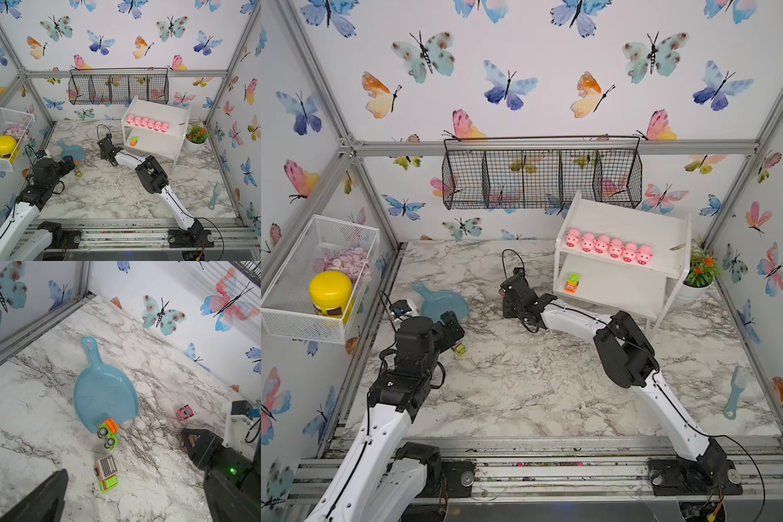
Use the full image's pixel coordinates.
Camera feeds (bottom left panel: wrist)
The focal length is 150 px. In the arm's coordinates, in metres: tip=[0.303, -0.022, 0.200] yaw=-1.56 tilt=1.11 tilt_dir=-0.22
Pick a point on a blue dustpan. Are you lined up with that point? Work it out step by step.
Blue dustpan: pixel (105, 394)
Where the gripper would land if lowered straight down: (86, 490)
Gap right in the image: about 0.010 m
Gap up in the image: about 0.172 m
Image right, in the arm's axes = (cos(yaw), sin(yaw)) = (cos(-1.56), sin(-1.56)) = (0.011, -1.000)
Image up, in the arm's axes = (-sin(yaw), cos(yaw)) = (1.000, 0.011)
Move = gap right * image right + gap up * image up = 0.010 * (0.011, -1.000) + 0.172 * (1.000, 0.011) = (0.172, -0.008) m
Target = tip + move = (0.303, -0.022) + (0.172, -0.008) = (0.475, -0.030) m
Distance to move = sqrt(0.172^2 + (-0.008)^2) = 0.172 m
Lined up (within 0.02 m)? 0.172 >= 0.02, so no
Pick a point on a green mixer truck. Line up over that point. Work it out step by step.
Green mixer truck: pixel (108, 433)
Where the gripper would land if lowered straight down: (86, 490)
Gap right in the image: about 0.020 m
Gap up in the image: about 0.082 m
Image right, in the arm's axes = (cos(yaw), sin(yaw)) = (cos(-1.56), sin(-1.56)) = (0.011, -1.000)
Image up, in the arm's axes = (-sin(yaw), cos(yaw)) = (1.000, 0.011)
Move = gap right * image right + gap up * image up = 0.020 * (0.011, -1.000) + 0.082 * (1.000, 0.011) = (0.082, -0.019) m
Target = tip + move = (0.303, -0.022) + (0.082, -0.019) = (0.385, -0.041) m
Distance to move = sqrt(0.082^2 + (-0.019)^2) = 0.084 m
Already lined up (within 0.02 m)? 0.084 >= 0.02, so no
